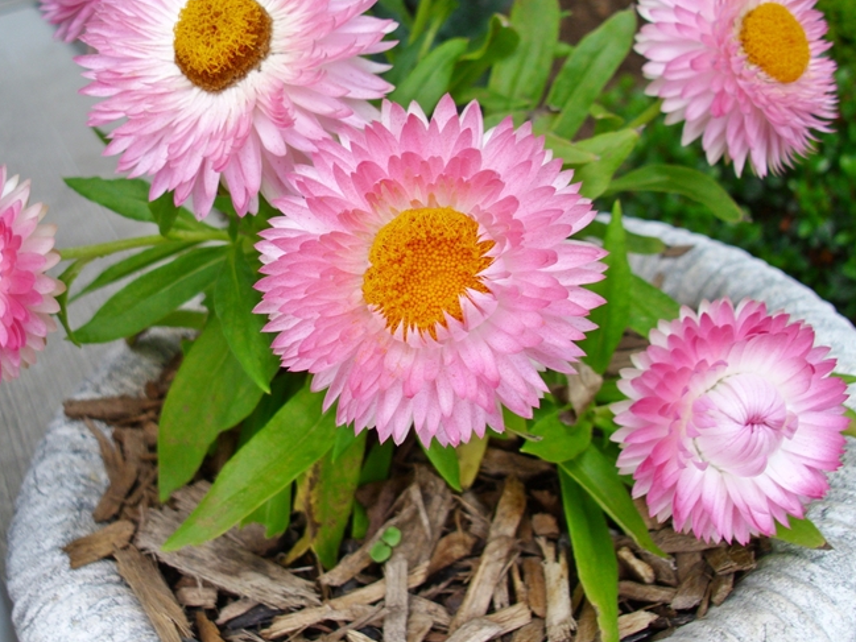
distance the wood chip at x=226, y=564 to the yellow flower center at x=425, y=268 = 105 mm
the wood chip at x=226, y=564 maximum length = 43 mm
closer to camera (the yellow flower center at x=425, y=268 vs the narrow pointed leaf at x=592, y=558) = the yellow flower center
